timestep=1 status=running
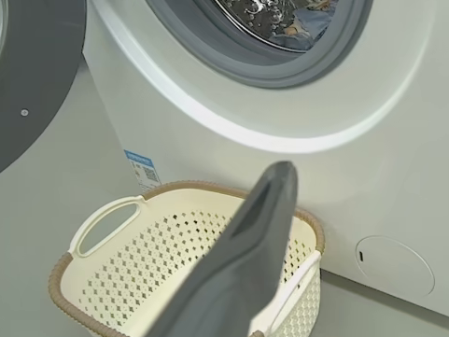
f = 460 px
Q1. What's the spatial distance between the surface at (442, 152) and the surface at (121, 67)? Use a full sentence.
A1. Between the surface at (442, 152) and the surface at (121, 67), the distance is 46.3 cm.

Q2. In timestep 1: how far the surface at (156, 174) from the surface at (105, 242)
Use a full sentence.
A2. Measured point to point, the surface at (156, 174) and the surface at (105, 242) are 16.6 cm apart.

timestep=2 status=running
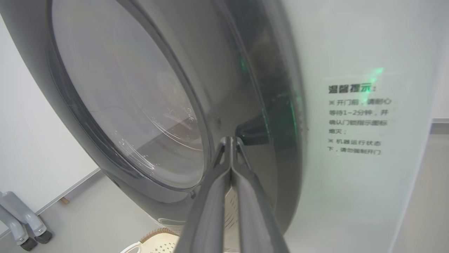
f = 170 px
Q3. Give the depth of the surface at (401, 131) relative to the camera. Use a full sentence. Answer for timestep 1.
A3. In camera coordinates, the surface at (401, 131) has a depth of 43.5 cm.

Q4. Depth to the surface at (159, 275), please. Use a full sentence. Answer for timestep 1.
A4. The distance between the lens and the surface at (159, 275) is 73.9 cm.

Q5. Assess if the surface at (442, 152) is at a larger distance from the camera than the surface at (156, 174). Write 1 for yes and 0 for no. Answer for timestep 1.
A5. 0

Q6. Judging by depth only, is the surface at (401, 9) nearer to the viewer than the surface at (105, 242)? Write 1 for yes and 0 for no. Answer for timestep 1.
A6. 1

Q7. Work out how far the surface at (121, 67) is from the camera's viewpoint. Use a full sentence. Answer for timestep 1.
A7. The range from the camera to the surface at (121, 67) is 69.7 cm.

